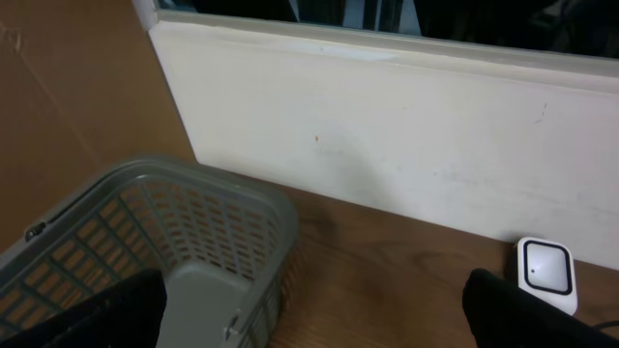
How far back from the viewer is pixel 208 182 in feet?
1.44

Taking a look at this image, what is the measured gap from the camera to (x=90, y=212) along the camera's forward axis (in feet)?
1.40

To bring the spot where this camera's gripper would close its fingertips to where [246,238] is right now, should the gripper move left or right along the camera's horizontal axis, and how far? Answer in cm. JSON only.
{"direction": "left", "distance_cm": 10.0}

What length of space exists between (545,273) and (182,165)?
0.62 meters

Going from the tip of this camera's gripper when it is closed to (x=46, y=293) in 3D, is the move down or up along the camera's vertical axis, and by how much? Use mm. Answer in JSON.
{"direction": "down", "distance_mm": 116}

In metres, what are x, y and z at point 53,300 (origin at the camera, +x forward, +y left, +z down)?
(0.401, 0.333, 0.163)

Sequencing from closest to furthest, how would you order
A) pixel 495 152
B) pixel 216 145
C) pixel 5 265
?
pixel 5 265, pixel 495 152, pixel 216 145

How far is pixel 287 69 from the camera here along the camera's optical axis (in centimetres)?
57.1

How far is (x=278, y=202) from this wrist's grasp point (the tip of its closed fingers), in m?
0.30

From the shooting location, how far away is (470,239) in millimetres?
676

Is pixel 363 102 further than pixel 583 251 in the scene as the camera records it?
No

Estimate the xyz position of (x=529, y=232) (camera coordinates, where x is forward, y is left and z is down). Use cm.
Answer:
(62.9, -44.0, 11.8)

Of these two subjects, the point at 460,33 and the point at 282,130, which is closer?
the point at 460,33

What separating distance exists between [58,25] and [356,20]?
0.46m

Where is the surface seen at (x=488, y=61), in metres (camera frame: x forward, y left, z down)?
(0.455, -0.259, -0.165)

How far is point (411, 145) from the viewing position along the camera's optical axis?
0.59 meters

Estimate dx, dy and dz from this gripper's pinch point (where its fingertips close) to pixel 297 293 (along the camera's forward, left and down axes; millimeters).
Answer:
(505, 27, 194)

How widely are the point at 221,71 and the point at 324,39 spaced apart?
0.23 meters

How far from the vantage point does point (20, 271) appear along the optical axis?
361 mm

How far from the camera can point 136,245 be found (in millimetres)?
510

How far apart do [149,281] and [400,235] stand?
65.5 cm

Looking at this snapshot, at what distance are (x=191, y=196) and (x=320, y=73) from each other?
0.30 meters

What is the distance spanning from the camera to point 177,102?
2.404 feet

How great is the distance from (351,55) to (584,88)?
0.33 m

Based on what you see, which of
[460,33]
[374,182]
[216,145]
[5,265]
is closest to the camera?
[5,265]

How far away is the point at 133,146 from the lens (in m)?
0.64

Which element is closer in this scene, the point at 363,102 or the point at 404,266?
the point at 363,102
